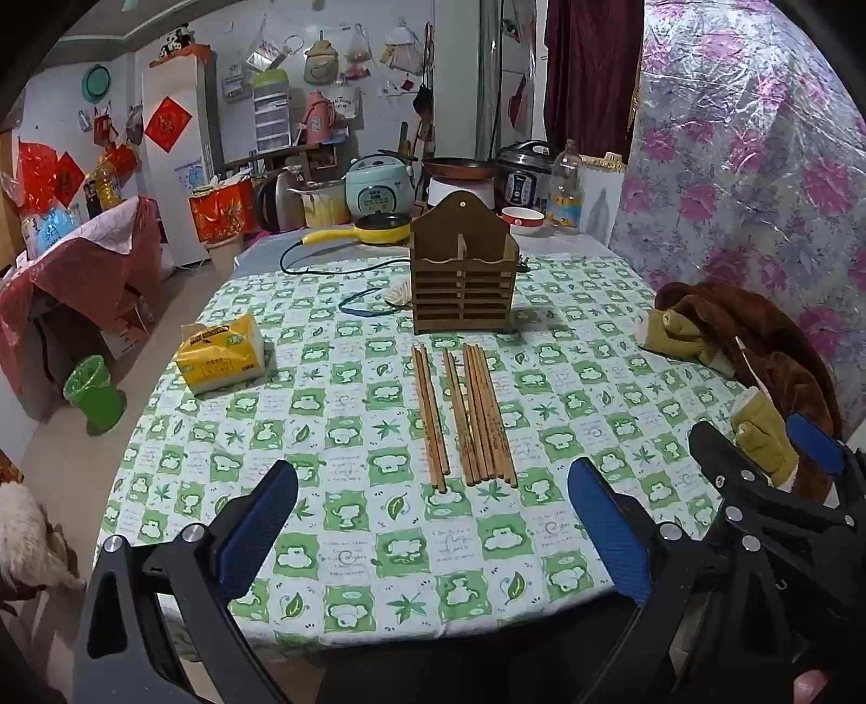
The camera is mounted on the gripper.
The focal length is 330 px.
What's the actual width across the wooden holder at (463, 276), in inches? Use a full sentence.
The real-world width of the wooden holder at (463, 276) is close to 5.7in.
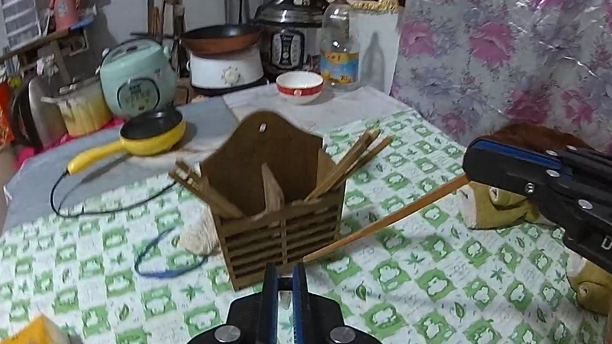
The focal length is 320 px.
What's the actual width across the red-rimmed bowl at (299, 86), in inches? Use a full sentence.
The real-world width of the red-rimmed bowl at (299, 86) is close to 4.4in.
